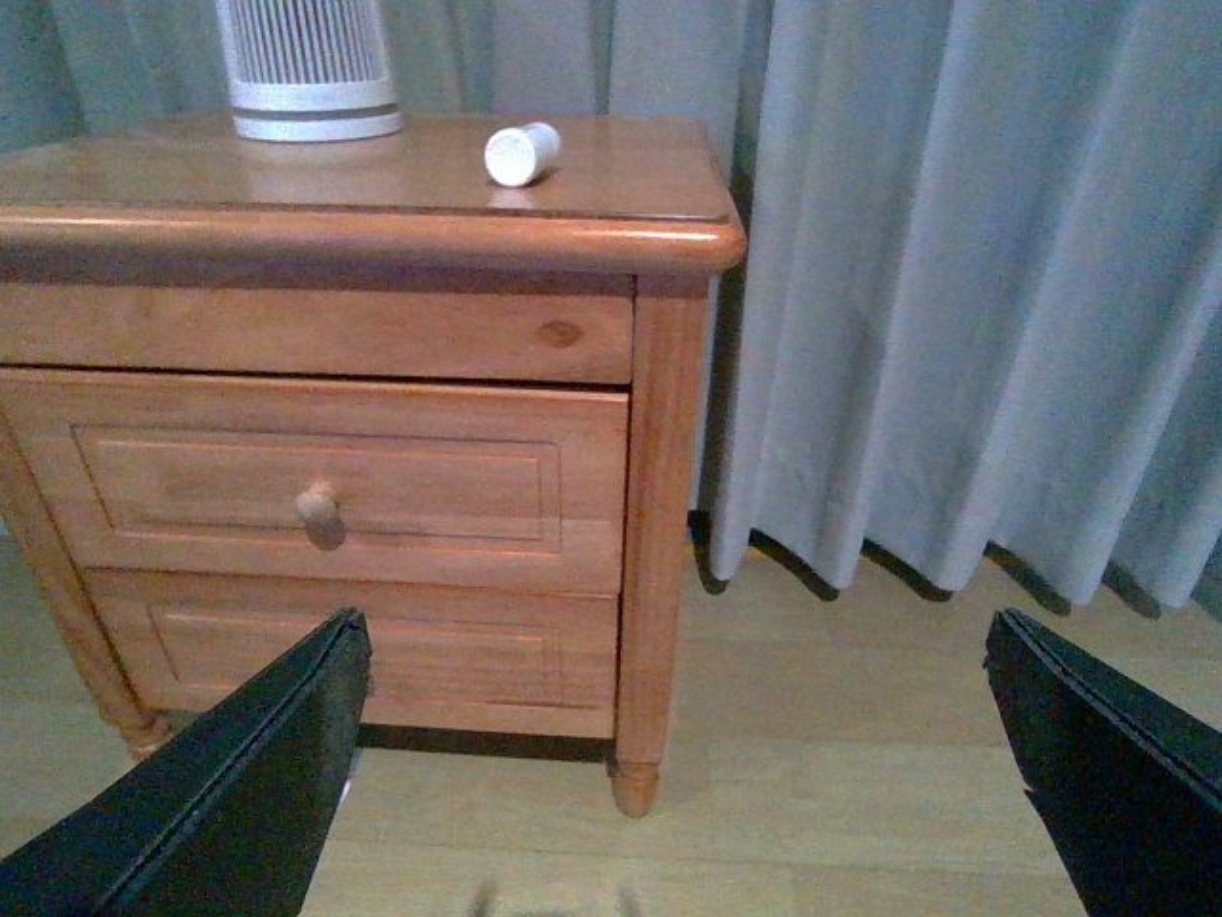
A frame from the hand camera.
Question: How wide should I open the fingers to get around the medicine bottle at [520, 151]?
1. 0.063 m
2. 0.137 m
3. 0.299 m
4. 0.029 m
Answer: 4. 0.029 m

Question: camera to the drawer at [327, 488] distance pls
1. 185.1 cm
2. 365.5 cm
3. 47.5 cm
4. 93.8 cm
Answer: 3. 47.5 cm

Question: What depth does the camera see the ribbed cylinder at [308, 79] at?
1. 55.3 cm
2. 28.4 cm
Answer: 1. 55.3 cm

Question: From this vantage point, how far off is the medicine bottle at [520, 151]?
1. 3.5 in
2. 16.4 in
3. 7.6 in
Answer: 2. 16.4 in

